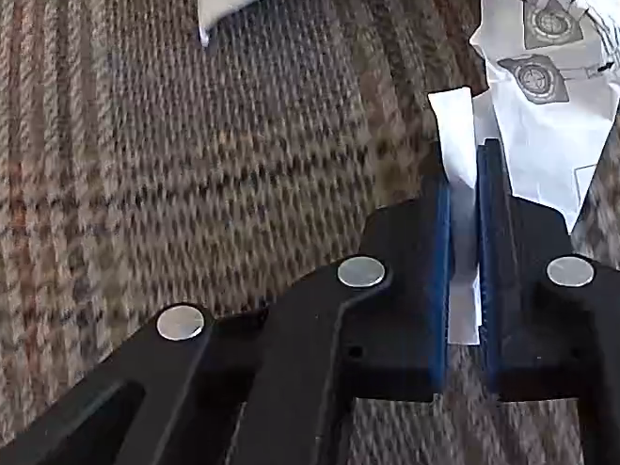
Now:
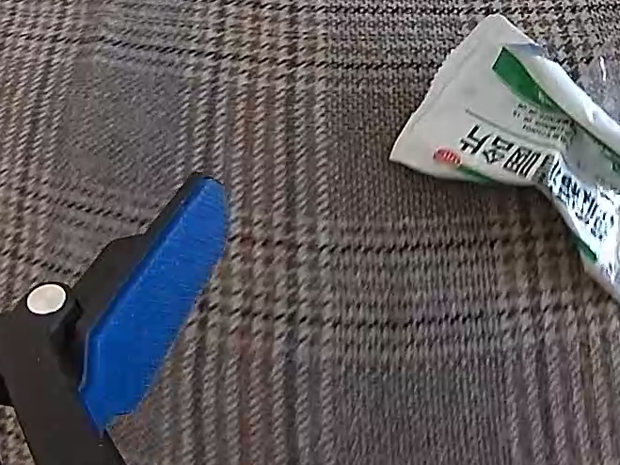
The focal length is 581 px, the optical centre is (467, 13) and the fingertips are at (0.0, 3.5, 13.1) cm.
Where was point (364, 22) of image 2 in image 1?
out of view
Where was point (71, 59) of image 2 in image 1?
out of view
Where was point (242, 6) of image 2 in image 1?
out of view
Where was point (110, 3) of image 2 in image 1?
out of view
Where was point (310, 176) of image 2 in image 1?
[88, 93]
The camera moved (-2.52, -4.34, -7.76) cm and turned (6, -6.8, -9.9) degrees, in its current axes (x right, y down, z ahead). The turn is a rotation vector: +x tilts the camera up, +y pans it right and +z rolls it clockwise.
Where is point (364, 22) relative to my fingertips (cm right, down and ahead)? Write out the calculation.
Match in image 1: out of view, so can't triangulate
Estimated depth: about 25.3 cm
Right of the camera = (x - centre x) * depth / focal length = (364 - 467) * 25.3 / 581 = -4.5 cm
Down from the camera = (y - centre y) * depth / focal length = (22 - 13) * 25.3 / 581 = 0.4 cm
From the fingertips = (right, down, depth) - fingertips = (-4.5, 0.4, 25.3) - (0.0, 3.5, 13.1) = (-4.5, -3.1, 12.2) cm
Would closing now pinch that exact spot? no
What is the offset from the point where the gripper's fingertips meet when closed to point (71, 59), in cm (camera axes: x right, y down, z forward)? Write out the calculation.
Match in image 1: out of view, so can't triangulate
Estimated depth: about 22.0 cm
Right of the camera: about -18.1 cm
Down from the camera: about 2.1 cm
From the fingertips = (right, down, depth) - fingertips = (-18.1, 2.1, 22.0) - (0.0, 3.5, 13.1) = (-18.1, -1.4, 8.9) cm
Would closing now pinch that exact spot? no
